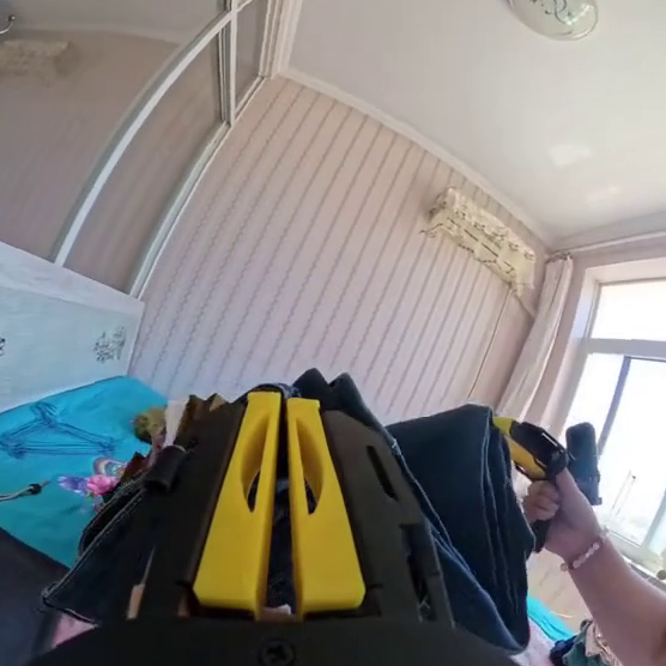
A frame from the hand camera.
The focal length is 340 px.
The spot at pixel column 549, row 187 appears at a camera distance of 7.1 feet.
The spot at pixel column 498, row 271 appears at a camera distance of 8.0 feet.
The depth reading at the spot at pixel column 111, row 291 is 4.2 feet.
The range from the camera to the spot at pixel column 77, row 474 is 2.2 feet.
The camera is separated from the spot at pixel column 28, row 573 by 1.0 feet.
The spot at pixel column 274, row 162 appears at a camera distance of 6.5 feet.
